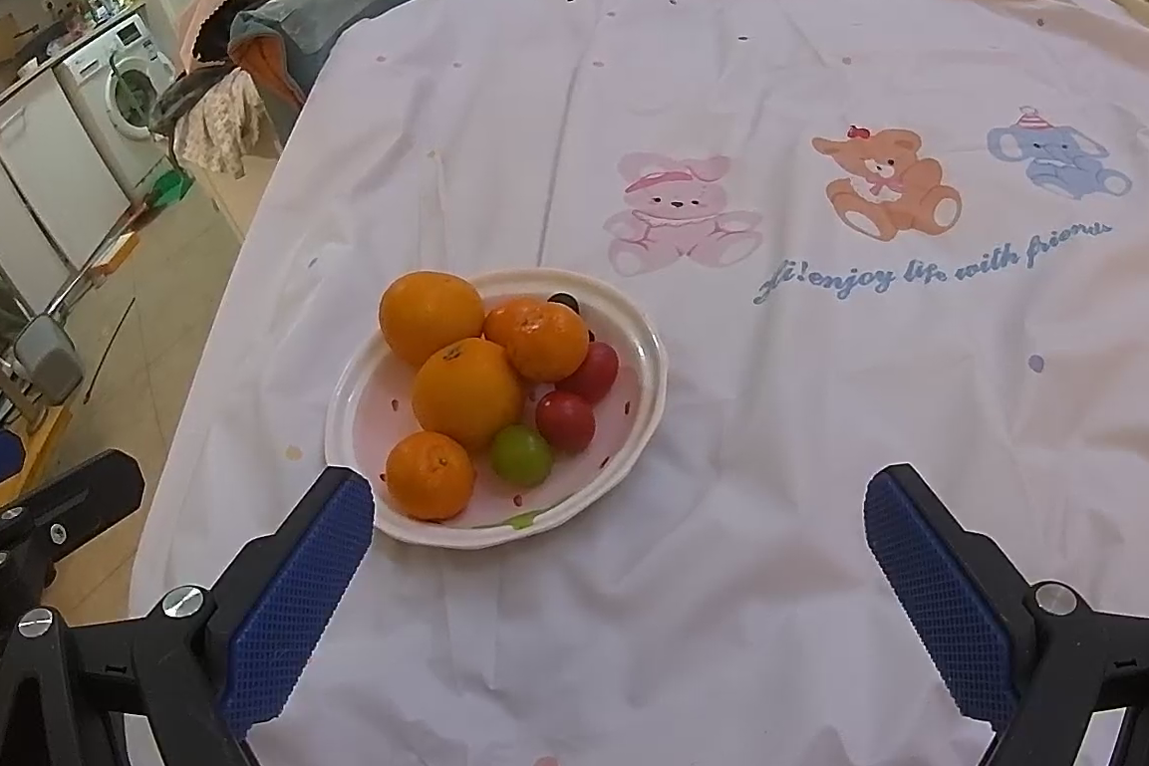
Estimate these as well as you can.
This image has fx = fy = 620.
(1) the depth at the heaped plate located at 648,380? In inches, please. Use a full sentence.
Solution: The depth of the heaped plate located at 648,380 is 12.8 inches.
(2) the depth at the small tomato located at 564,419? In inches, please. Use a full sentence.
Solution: The depth of the small tomato located at 564,419 is 12.2 inches.
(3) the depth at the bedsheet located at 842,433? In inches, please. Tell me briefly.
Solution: The depth of the bedsheet located at 842,433 is 11.2 inches.
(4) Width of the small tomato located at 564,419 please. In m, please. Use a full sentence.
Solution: The small tomato located at 564,419 is approximately 0.031 metres in width.
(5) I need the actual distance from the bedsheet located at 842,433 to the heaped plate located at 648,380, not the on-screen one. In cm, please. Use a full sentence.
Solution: A straight line from the bedsheet located at 842,433 to the heaped plate located at 648,380 would be 10.6 centimetres long.
